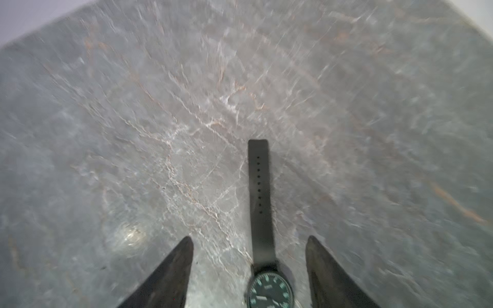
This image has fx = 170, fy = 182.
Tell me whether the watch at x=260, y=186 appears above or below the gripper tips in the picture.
above
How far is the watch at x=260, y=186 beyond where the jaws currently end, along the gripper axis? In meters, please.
approximately 0.076 meters
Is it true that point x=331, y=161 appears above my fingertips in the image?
yes
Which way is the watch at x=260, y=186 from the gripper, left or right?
right
